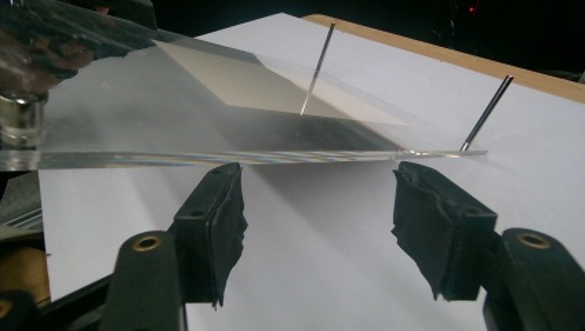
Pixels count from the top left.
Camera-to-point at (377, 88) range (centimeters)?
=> 38.2 centimetres
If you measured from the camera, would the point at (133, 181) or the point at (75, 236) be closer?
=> the point at (75, 236)
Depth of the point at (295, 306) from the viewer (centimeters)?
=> 18.3 centimetres
